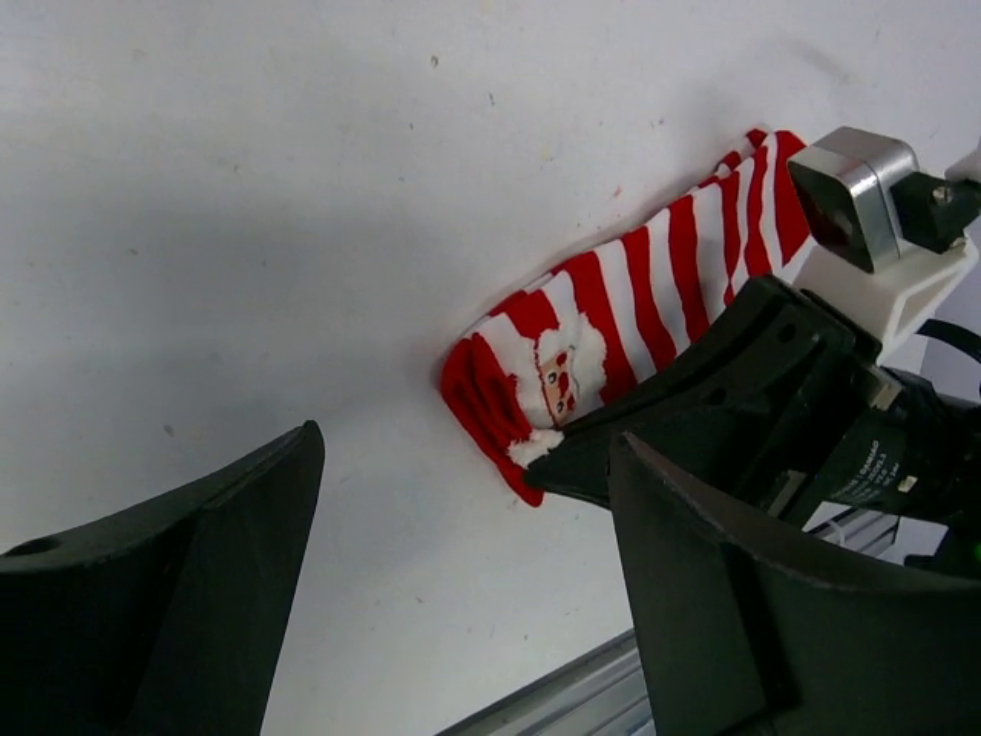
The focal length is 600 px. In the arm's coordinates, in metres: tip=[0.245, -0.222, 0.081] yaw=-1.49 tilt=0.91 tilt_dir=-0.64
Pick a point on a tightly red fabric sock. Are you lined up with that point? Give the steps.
Tightly red fabric sock: pixel (615, 313)
Spot straight below the gripper: (333, 383)
Error right in the image ≈ 0.132 m
Error up in the image ≈ 0.013 m
Image right, in the arm's axes = (cos(yaw), sin(yaw)) = (cos(-1.49), sin(-1.49)) = (0.081, -0.997)
Image up, in the arm's axes = (-sin(yaw), cos(yaw)) = (0.997, 0.081)
Move = error right × image right + error up × image up = 0.132 × (0.081, -0.997) + 0.013 × (0.997, 0.081) = (0.024, -0.131) m
Target = tip + move = (0.245, -0.222) + (0.024, -0.131) = (0.269, -0.353) m
Length of the move = √(0.024² + (-0.131)²) = 0.133 m
Lined up (within 0.02 m)? 0.133 ≥ 0.02, so no
